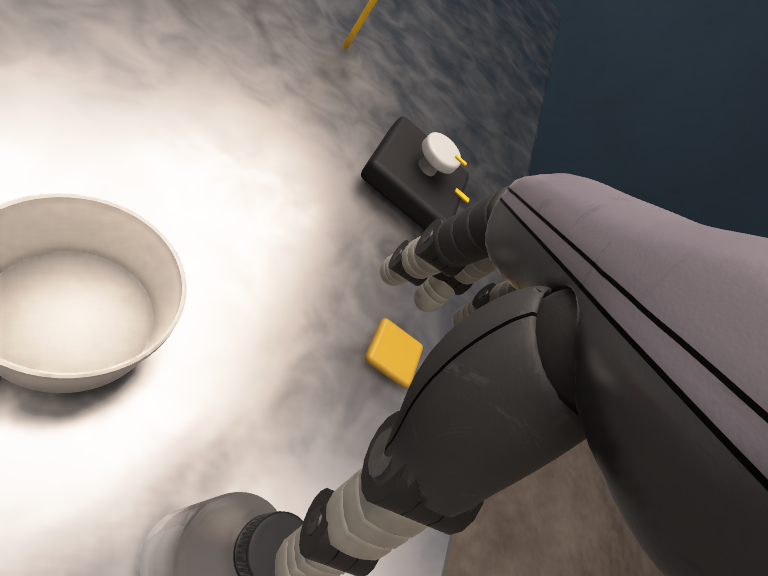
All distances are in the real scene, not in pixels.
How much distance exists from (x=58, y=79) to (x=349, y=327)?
1.015 feet

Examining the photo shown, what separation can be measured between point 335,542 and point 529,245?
0.268 feet

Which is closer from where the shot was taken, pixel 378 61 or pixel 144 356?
pixel 144 356

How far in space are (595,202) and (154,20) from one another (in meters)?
0.51

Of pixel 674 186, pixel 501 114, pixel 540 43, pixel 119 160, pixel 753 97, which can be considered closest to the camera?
pixel 119 160

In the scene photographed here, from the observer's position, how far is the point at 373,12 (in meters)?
0.70

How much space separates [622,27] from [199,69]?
234.5 centimetres

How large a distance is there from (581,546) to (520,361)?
6.565ft

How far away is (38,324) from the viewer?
282 mm

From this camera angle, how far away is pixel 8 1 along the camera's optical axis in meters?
0.37

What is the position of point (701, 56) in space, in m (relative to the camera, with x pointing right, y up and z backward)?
(1.471, 1.072, -2.110)

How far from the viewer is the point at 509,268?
4.09 inches

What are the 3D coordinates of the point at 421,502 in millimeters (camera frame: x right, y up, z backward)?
(8, -44, -93)

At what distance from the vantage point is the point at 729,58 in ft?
6.83

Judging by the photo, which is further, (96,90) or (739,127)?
(739,127)

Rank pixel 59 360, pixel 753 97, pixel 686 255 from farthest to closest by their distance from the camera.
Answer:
pixel 753 97 > pixel 59 360 > pixel 686 255

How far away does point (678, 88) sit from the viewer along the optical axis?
2227 millimetres

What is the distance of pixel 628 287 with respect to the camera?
63 millimetres

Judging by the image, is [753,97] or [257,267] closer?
[257,267]

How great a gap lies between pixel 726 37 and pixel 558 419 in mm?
2719

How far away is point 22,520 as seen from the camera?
0.795 ft

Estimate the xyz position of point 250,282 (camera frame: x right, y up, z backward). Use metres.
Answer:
(-0.112, 0.005, -0.381)

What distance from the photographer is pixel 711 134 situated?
7.614 ft
